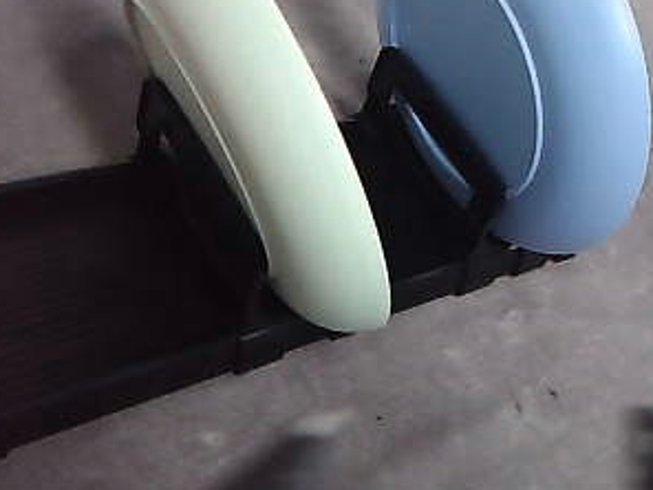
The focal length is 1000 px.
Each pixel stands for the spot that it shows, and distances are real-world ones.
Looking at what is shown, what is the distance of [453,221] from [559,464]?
0.133 m

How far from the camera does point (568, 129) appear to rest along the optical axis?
40.7cm

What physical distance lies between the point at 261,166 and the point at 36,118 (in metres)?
0.221

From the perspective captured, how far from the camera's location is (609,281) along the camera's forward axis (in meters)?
0.563

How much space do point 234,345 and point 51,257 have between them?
90mm

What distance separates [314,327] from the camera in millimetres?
467

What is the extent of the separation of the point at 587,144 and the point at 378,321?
0.375 ft

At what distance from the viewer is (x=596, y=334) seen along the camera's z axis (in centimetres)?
53.5

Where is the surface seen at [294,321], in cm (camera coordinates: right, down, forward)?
(-1.4, 3.4, 45.1)

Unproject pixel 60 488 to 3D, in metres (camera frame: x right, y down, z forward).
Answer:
(-0.098, 0.091, 0.404)

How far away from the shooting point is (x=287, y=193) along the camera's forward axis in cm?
33.2

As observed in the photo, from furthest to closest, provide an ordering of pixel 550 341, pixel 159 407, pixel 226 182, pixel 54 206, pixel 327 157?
1. pixel 550 341
2. pixel 54 206
3. pixel 159 407
4. pixel 226 182
5. pixel 327 157

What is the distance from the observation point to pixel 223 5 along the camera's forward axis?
12.36 inches

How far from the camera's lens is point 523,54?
40.7cm

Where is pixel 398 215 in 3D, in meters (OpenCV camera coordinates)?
(0.038, -0.016, 0.538)

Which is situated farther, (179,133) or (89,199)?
(89,199)

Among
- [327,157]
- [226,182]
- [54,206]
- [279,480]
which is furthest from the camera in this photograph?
[54,206]

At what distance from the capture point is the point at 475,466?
1.502ft

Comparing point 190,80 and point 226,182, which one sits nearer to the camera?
point 190,80

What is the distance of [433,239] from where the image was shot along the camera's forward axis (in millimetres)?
531

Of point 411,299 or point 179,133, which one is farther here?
point 411,299

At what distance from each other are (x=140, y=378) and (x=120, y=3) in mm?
256

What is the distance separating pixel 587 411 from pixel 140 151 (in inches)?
9.95
